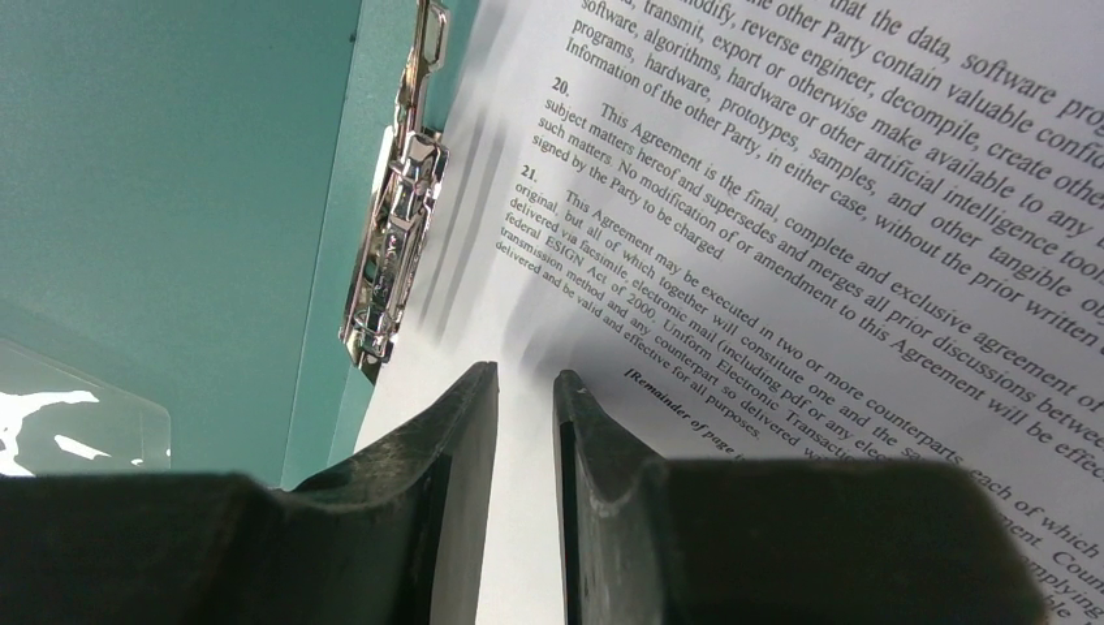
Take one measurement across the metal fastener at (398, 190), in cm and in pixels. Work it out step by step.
Real size ≈ 1.8 cm
Edges: (374, 184), (436, 199)
Size in the image = √((436 - 374)² + (199 - 184)²) = 64 px
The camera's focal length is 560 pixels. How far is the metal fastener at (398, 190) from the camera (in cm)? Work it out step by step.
Distance from the camera = focal length · real size / size in the image = 560 · 1.8 / 64 = 15.8 cm
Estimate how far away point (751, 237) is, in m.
0.112
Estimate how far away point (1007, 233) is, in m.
0.089
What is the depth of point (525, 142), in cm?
13.2
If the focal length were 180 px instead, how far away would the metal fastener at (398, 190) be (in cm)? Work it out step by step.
Distance from the camera = focal length · real size / size in the image = 180 · 1.8 / 64 = 5.1 cm
